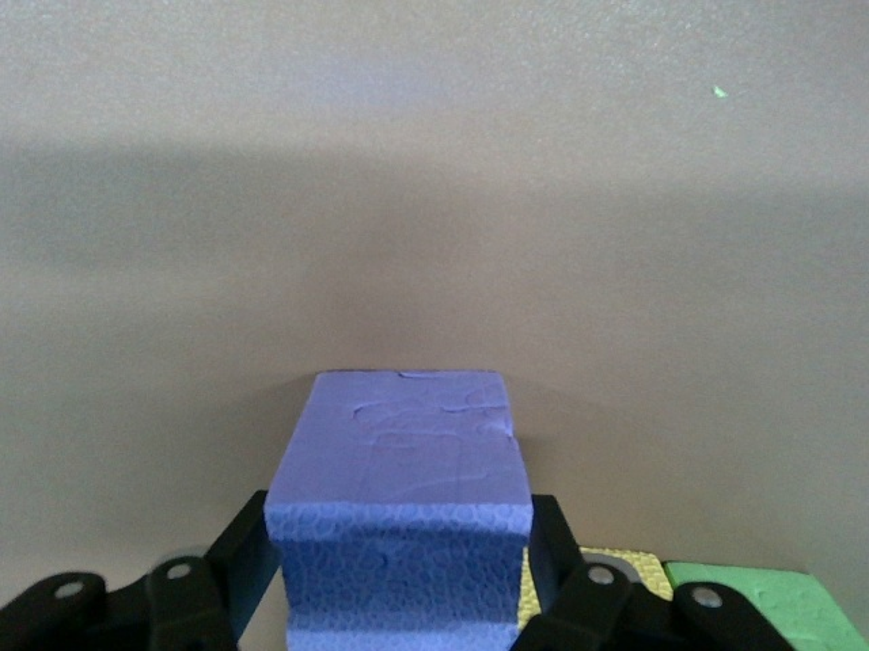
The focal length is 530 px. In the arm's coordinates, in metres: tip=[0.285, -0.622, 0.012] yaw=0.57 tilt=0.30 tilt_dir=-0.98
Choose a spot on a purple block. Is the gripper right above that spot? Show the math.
Purple block: at (401, 475)
Going straight down, the gripper lands at: (405, 530)
Gap right in the picture ≈ 0.002 m
Gap up in the picture ≈ 0.040 m
Picture right, in the arm's axes = (cos(yaw), sin(yaw)) = (cos(0.57), sin(0.57)) = (0.842, 0.540)
Picture up, in the arm's axes = (-sin(yaw), cos(yaw)) = (-0.540, 0.842)
Move = gap right × picture right + gap up × picture up = 0.002 × (0.842, 0.540) + 0.040 × (-0.540, 0.842) = (-0.020, 0.035) m
New position = tip + move = (0.285, -0.622) + (-0.020, 0.035) = (0.265, -0.587) m
Length of the move = √((-0.020)² + 0.035²) = 0.040 m
Lined up (within 0.02 m)? 0.040 ≥ 0.02, so no
